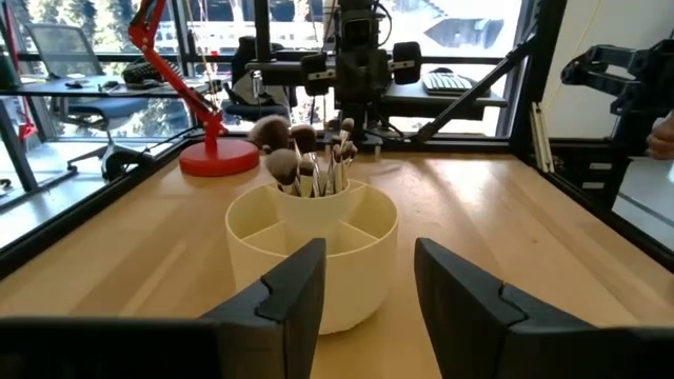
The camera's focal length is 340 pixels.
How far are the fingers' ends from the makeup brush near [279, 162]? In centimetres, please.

16.8

